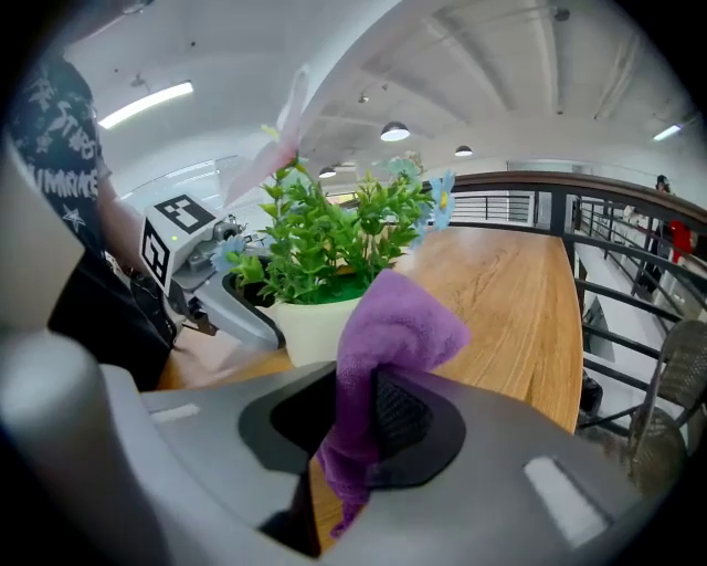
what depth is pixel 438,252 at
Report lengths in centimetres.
39.7
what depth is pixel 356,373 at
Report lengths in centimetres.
9.0
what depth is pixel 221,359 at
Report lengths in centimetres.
18.4
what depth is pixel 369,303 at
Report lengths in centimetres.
10.6
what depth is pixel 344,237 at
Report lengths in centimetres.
11.3
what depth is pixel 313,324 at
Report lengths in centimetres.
12.0
